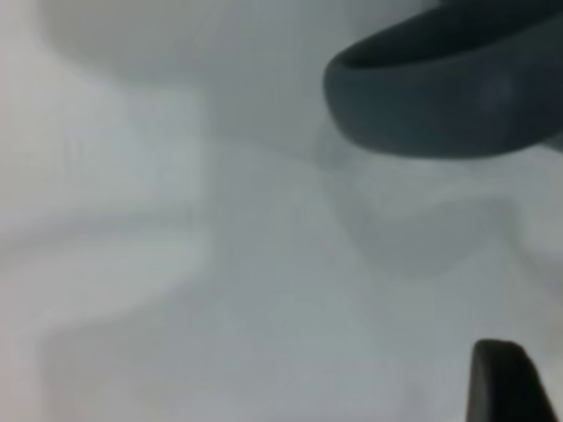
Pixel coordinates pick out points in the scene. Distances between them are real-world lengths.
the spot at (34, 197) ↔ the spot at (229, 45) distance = 54mm
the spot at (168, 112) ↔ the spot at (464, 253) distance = 87mm
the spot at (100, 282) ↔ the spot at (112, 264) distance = 5mm
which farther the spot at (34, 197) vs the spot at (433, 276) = the spot at (433, 276)
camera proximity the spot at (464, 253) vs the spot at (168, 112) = the spot at (168, 112)
